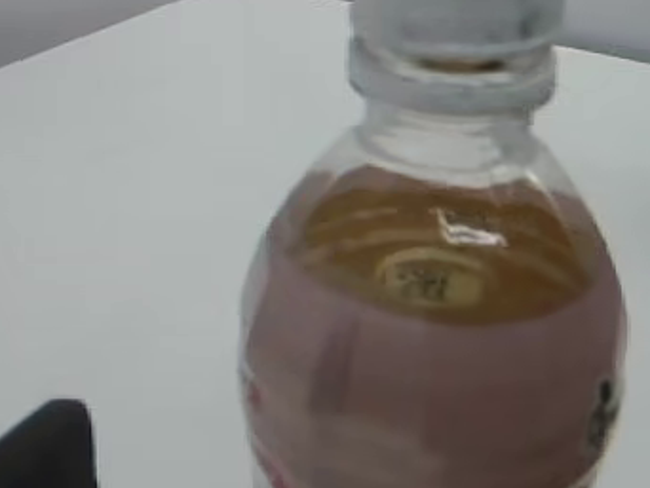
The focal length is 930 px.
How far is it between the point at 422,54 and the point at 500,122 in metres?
0.01

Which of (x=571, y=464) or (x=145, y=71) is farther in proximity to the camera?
(x=145, y=71)

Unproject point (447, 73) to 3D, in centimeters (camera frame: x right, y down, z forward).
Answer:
(1.6, -2.3, 12.2)

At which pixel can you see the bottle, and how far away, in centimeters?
(434,390), 12.6 centimeters

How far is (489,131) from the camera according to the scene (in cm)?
12.7

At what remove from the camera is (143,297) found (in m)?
0.41

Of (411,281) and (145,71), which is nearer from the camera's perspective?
(411,281)

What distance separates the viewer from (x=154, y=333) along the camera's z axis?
392 millimetres

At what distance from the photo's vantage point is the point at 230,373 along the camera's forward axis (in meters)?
0.37

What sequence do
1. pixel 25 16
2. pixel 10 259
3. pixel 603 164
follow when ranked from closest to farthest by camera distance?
1. pixel 10 259
2. pixel 603 164
3. pixel 25 16

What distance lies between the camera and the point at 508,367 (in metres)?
0.13

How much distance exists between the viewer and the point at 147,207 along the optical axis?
18.78 inches

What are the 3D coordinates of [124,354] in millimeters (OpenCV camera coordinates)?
(-79, 43, 380)

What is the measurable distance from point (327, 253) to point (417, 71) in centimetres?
2.9

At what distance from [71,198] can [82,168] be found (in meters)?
0.03

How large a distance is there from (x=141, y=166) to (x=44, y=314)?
0.13 metres

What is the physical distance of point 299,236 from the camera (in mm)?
139

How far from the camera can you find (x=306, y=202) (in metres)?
0.14
